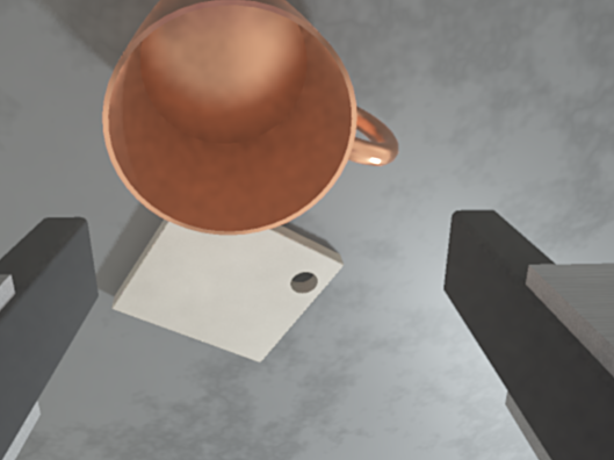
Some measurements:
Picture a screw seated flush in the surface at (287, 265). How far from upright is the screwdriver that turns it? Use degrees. 0 degrees.
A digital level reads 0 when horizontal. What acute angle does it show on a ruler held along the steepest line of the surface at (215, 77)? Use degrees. 0 degrees.
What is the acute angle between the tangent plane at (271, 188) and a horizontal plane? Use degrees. 88 degrees.
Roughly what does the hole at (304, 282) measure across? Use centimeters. 1.8 cm.
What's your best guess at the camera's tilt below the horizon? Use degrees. 54 degrees.
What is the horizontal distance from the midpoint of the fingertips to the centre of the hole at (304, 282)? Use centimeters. 13.5 cm.
